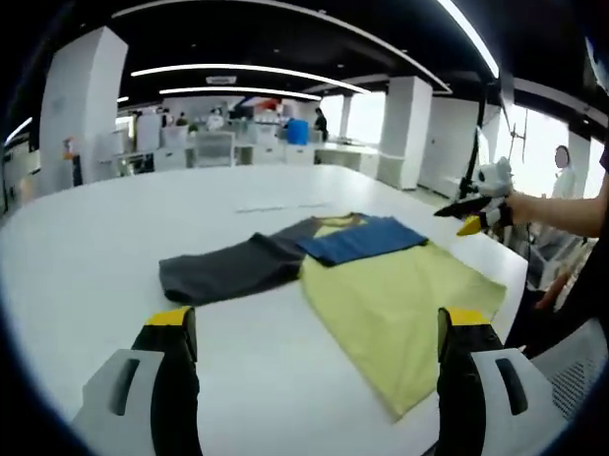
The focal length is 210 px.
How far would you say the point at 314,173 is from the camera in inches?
39.40

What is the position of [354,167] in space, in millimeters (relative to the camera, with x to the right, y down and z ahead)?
(770, -936, 3078)

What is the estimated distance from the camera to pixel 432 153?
417.2 cm

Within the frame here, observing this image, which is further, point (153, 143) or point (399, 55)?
point (399, 55)

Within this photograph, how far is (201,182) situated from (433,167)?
201.57 inches

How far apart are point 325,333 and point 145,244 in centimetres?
37.6

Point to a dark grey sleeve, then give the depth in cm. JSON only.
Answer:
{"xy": [229, 266], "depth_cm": 30.8}

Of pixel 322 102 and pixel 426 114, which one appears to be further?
pixel 322 102

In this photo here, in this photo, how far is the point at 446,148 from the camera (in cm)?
383.2

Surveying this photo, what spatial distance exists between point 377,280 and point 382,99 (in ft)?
19.083

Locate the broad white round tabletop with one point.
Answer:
(101, 227)

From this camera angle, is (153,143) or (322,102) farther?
(322,102)

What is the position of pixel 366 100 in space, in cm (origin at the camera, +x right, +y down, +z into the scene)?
(173.1, -364.7, 500.1)

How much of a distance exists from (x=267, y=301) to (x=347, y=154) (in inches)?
126.99

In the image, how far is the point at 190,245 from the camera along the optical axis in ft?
1.182

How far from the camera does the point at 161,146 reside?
6.033 ft

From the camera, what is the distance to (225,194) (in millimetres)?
624

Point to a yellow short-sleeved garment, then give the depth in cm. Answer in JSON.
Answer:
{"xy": [396, 296], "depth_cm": 28.5}

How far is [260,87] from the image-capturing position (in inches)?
222.08

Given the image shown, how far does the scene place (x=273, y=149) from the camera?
2.346m
